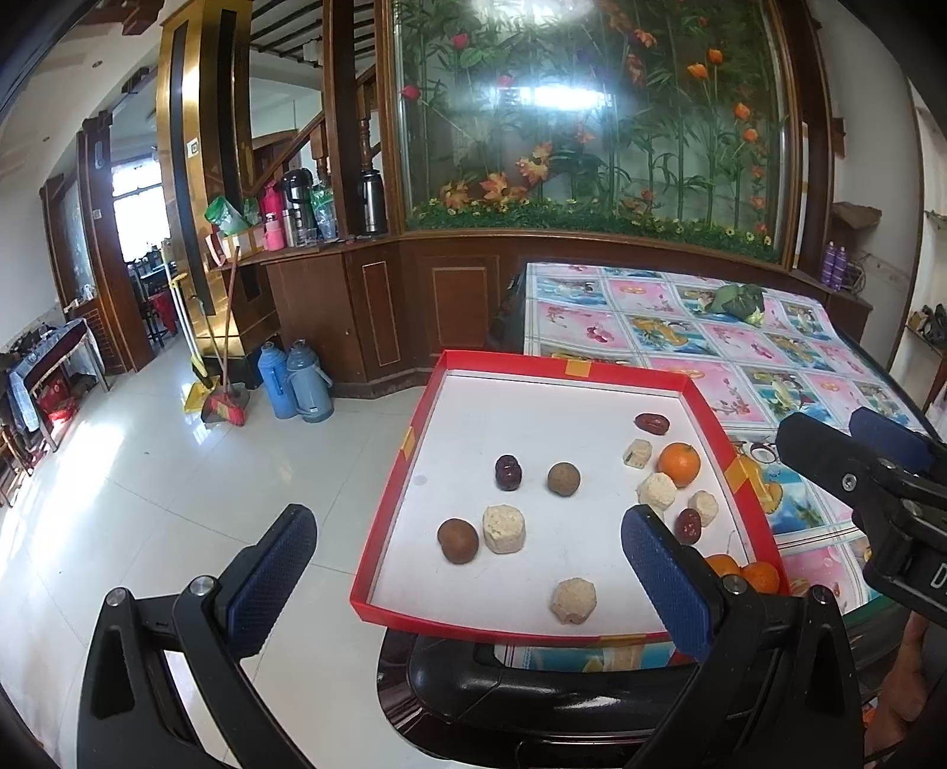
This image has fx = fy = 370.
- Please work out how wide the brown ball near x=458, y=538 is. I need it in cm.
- I'd say 2.2 cm.
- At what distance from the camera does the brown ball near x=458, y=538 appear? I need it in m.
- Roughly 0.196 m from the viewpoint.
